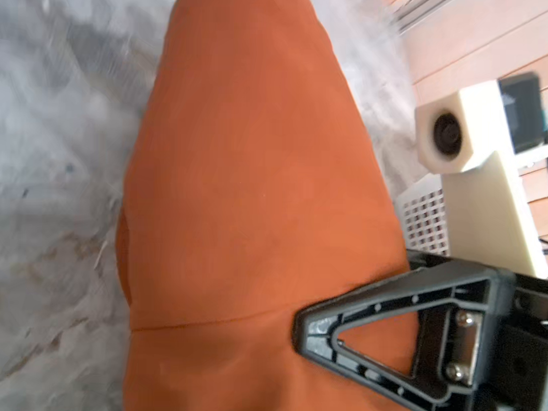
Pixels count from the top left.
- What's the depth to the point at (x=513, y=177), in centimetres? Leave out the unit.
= 12.9
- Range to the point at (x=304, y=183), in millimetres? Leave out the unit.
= 139
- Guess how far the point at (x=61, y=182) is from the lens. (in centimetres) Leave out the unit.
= 18.2
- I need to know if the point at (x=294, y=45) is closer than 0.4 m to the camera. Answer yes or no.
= yes
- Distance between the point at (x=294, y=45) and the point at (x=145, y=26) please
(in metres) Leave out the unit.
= 0.146
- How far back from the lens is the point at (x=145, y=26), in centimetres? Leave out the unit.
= 25.4
